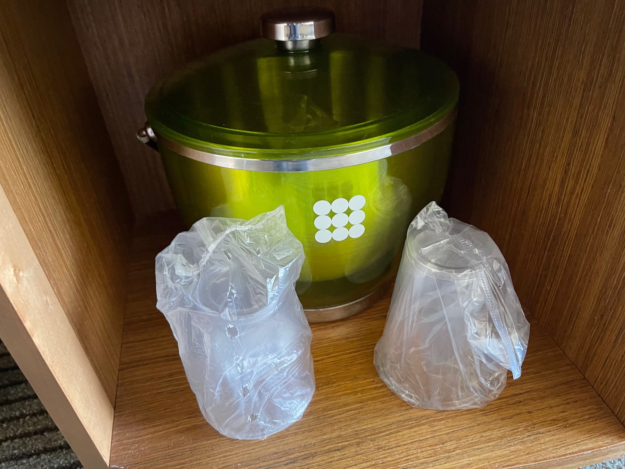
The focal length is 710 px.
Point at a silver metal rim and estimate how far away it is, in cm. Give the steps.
Location: (311, 162)
Edges: (158, 142), (446, 127)
Size in pixels = √((446 - 158)² + (142 - 127)²) = 288 px
Physical size ≈ 17.8 cm
Depth = focal length · physical size / size in pixels = 710 · 17.8 / 288 = 43.9 cm
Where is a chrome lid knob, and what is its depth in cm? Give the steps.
Location: (297, 27)
Edges: (261, 30), (333, 24)
Size in pixels = √((333 - 261)² + (30 - 24)²) = 72 px
Physical size ≈ 5.1 cm
Depth = focal length · physical size / size in pixels = 710 · 5.1 / 72 = 50.3 cm
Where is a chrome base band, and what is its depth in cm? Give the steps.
Location: (345, 307)
Edges: (308, 321), (388, 286)
Size in pixels = √((388 - 308)² + (321 - 286)²) = 87 px
Physical size ≈ 6.8 cm
Depth = focal length · physical size / size in pixels = 710 · 6.8 / 87 = 55.5 cm
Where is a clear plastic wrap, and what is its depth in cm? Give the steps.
Location: (238, 322)
Edges: (218, 219), (263, 438)
Size in pixels = √((263 - 218)² + (438 - 219)²) = 224 px
Physical size ≈ 14.0 cm
Depth = focal length · physical size / size in pixels = 710 · 14.0 / 224 = 44.4 cm
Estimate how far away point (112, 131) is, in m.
0.64
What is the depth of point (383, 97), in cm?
46.2
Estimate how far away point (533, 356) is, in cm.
51.3
